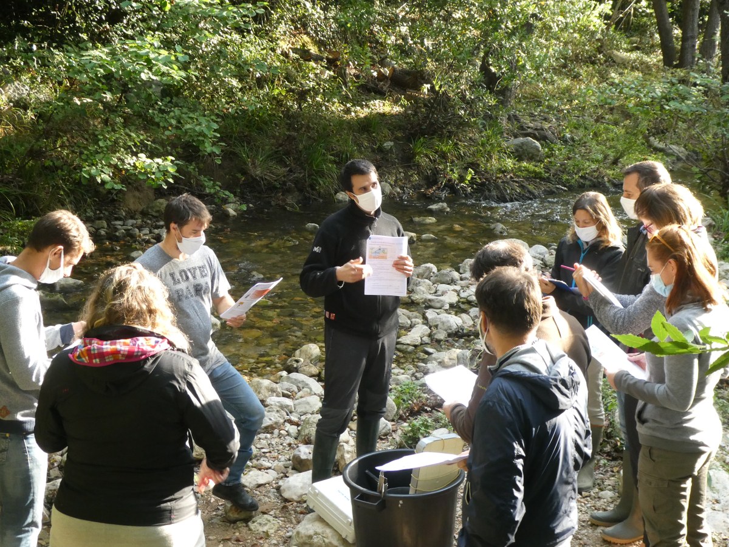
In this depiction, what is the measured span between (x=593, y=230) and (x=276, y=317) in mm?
4020

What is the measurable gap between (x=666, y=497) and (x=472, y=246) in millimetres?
7118

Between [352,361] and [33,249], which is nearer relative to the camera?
[33,249]

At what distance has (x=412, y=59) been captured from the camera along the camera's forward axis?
40.2ft

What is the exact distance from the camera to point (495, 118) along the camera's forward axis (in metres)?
14.1

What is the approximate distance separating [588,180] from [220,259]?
8333 millimetres

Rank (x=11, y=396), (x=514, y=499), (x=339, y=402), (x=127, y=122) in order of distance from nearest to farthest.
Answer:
(x=514, y=499) → (x=11, y=396) → (x=339, y=402) → (x=127, y=122)

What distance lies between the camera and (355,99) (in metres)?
13.9

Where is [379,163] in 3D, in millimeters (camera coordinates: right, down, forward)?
(306, -2164, 12773)

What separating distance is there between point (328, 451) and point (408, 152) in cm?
1040

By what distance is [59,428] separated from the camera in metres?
2.20

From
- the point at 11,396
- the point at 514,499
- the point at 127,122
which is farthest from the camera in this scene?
the point at 127,122

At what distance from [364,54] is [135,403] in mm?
11458

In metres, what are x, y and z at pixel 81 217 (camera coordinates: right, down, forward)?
(-4.22, -0.84, 9.66)

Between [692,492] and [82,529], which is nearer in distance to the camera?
[82,529]

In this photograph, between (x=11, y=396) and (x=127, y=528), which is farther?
(x=11, y=396)

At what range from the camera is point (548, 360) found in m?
2.04

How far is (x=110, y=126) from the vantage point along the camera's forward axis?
7844 millimetres

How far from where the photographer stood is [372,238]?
3.41m

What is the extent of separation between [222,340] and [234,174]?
5.82 meters

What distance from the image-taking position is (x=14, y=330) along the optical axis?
2.50 m

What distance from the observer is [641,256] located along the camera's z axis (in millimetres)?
3373

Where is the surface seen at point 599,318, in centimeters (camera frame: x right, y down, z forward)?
(110, 21, 304)
